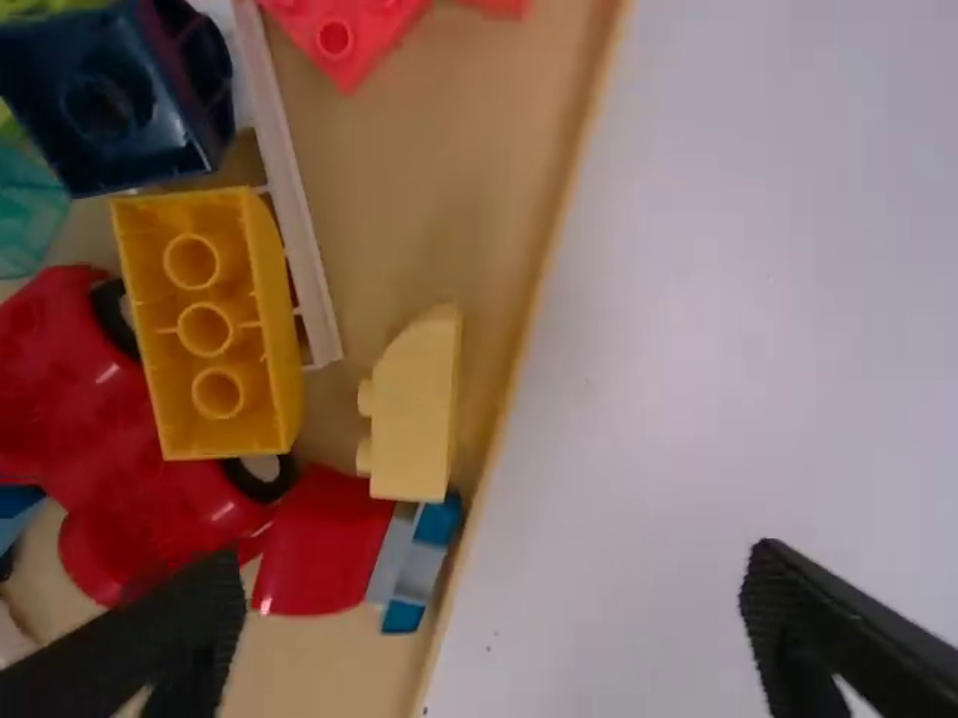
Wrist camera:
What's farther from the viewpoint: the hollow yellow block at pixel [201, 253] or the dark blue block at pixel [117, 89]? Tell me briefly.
That would be the hollow yellow block.
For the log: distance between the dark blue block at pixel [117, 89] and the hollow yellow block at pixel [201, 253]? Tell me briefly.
Roughly 4.0 cm.
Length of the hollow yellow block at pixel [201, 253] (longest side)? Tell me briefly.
About 6.5 cm.
